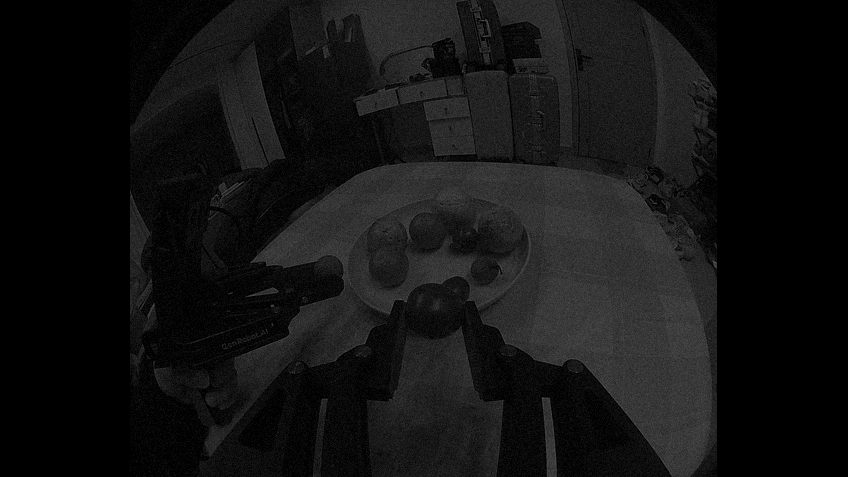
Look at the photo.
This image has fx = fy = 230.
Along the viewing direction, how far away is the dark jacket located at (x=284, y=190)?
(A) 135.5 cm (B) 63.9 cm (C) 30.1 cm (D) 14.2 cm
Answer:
(B)
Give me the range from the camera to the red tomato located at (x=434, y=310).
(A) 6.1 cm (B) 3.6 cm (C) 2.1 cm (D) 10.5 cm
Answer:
(D)
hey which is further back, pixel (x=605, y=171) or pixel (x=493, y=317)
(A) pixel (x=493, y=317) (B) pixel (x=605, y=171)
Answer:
(B)
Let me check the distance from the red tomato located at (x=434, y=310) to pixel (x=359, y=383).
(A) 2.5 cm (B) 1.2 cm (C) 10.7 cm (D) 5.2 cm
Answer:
(D)
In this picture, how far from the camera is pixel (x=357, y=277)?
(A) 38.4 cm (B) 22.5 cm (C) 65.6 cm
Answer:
(B)
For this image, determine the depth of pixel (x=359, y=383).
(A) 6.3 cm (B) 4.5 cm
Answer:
(A)
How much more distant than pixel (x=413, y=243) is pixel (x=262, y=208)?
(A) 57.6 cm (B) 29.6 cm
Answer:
(B)
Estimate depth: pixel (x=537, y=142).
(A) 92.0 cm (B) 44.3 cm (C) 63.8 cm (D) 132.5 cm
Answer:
(D)
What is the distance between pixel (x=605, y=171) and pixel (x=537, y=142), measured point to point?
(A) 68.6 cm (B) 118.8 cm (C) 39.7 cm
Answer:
(A)
